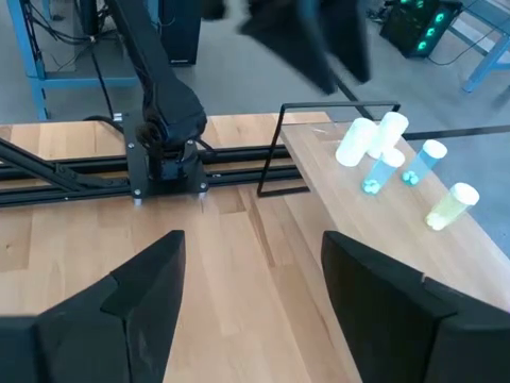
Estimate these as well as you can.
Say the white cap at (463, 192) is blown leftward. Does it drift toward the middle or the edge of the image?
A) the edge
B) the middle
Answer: B
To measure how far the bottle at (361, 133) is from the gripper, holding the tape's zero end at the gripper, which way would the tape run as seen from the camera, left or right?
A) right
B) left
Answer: A
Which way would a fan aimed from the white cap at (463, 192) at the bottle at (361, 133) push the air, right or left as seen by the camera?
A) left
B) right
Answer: A
